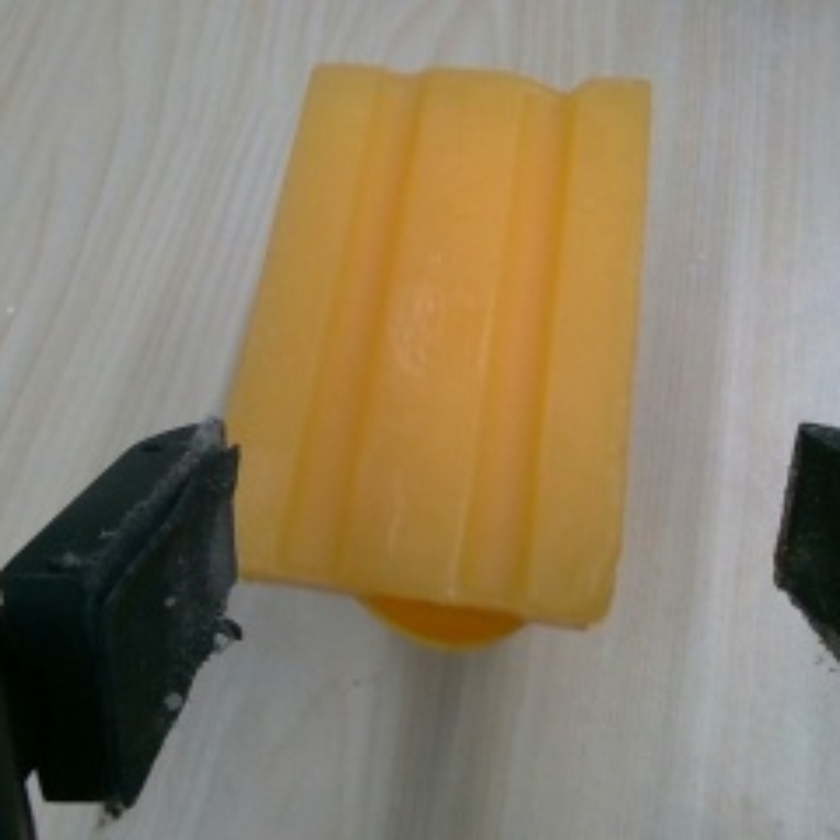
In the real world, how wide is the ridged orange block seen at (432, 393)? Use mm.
68 mm.

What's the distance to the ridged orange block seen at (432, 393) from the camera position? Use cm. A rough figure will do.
13 cm.

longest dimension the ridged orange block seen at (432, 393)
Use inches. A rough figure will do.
4 in.

